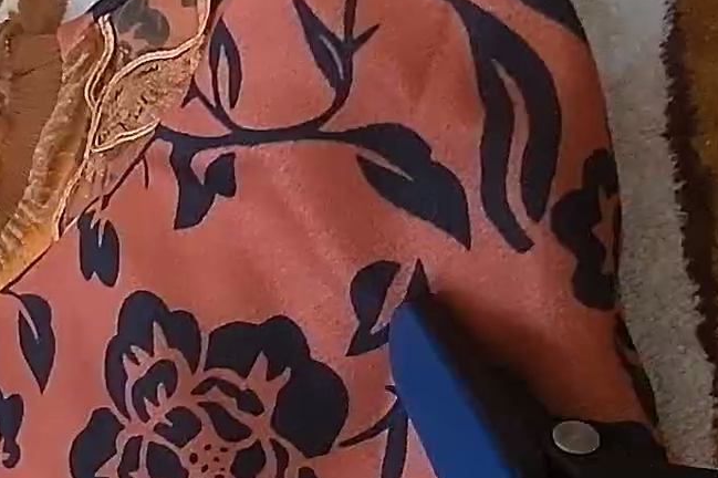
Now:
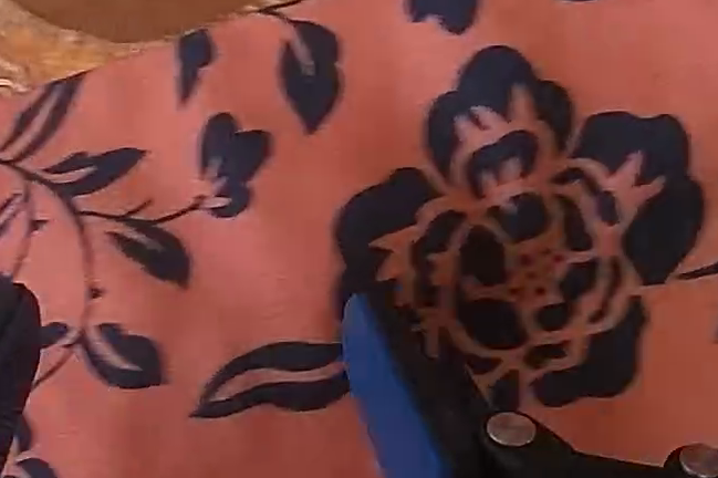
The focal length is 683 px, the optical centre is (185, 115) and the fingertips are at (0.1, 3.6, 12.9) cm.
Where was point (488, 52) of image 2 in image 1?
[131, 298]
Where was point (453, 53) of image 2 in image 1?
[111, 303]
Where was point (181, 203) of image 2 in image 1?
out of view
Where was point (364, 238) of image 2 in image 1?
[90, 471]
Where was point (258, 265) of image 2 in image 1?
out of view
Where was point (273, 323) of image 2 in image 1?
out of view
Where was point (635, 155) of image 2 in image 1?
[261, 355]
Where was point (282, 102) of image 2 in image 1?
[24, 367]
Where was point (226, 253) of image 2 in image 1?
out of view
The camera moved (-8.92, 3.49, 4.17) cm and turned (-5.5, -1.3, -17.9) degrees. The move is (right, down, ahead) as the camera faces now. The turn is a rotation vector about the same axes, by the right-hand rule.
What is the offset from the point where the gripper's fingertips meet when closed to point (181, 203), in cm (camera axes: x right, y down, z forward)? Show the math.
In image 1: out of view, so can't triangulate
Depth by eye ≈ 16.0 cm
Right of the camera = (x − centre x) × depth / focal length = (181 − 185) × 16.0 / 683 = -0.1 cm
Down from the camera = (y − centre y) × depth / focal length = (203 − 115) × 16.0 / 683 = 2.1 cm
Offset = (right, down, depth) − fingertips = (-0.1, 2.1, 16.0) − (0.1, 3.6, 12.9) = (-0.2, -1.5, 3.1) cm
Is that point where the fingertips would close? no
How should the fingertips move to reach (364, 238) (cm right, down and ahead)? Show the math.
In image 1: (90, 471)
Lens distortion: too large to triangulate
Depth by eye ≈ 13.6 cm
Right of the camera = (x − centre x) × depth / focal length = (364 − 185) × 13.6 / 683 = 3.6 cm
Down from the camera = (y − centre y) × depth / focal length = (238 − 115) × 13.6 / 683 = 2.4 cm
Offset = (right, down, depth) − fingertips = (3.6, 2.4, 13.6) − (0.1, 3.6, 12.9) = (3.5, -1.2, 0.7) cm
Is that point where the fingertips would close? maybe
